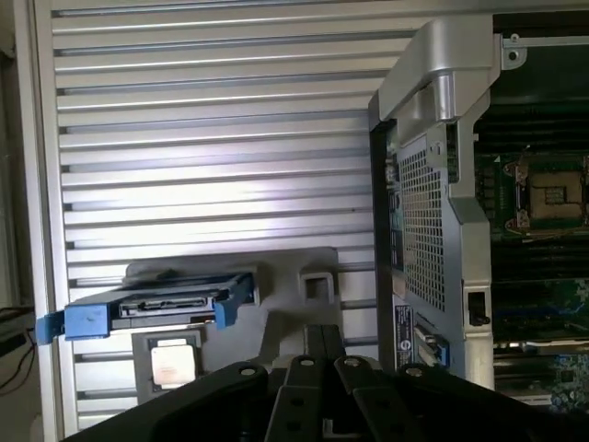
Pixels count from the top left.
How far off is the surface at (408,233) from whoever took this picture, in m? 0.302 m.
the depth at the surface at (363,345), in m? 0.375 m.
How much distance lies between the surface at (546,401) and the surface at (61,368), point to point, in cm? 49.5 cm.
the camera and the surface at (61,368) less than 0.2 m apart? No.
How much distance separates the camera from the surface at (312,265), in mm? 373 mm.
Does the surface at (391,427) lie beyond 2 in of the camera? Yes.
